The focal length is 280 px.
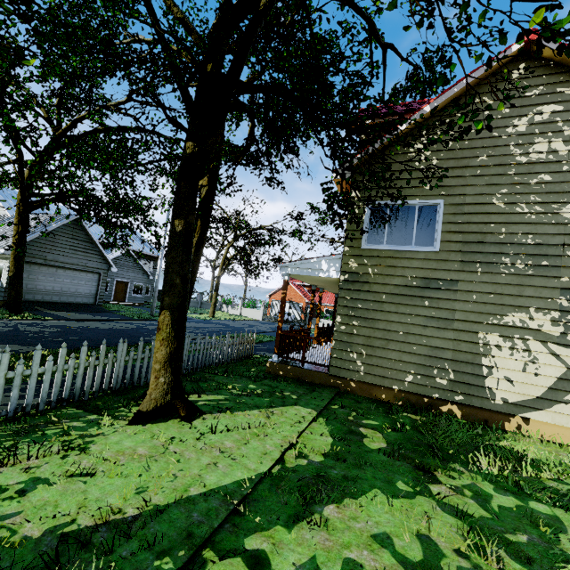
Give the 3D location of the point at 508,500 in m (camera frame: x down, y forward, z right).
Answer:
(2.88, 3.82, 2.99)

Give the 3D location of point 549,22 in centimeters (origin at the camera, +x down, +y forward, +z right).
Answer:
(-257, 279, 259)

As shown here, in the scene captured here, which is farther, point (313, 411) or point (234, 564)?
point (313, 411)

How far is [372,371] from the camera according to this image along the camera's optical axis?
7.77 metres

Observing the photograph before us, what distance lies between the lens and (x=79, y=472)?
128 inches

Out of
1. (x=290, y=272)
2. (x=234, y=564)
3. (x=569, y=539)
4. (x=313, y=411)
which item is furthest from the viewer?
(x=290, y=272)

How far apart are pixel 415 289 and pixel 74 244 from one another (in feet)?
72.5

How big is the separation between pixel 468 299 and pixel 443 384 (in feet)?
7.22

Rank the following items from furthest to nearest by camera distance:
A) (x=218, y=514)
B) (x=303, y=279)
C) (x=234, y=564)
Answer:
(x=303, y=279) > (x=218, y=514) > (x=234, y=564)

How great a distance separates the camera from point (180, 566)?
2262mm

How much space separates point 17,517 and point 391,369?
23.9 feet

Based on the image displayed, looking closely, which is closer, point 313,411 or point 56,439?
point 56,439

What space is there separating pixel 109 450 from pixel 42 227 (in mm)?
20822

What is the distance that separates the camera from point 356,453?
454 cm

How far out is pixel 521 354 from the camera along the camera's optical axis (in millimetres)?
6605

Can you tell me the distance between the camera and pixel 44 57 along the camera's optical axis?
8.99 metres

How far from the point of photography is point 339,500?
3.38 metres

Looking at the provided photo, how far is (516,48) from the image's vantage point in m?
7.09

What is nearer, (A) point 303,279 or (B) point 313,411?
(B) point 313,411

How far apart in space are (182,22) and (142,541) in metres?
16.9

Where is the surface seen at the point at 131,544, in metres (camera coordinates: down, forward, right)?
(2.20, 2.41, -1.30)

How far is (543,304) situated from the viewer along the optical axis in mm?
6551

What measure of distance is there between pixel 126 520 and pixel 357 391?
6325 millimetres
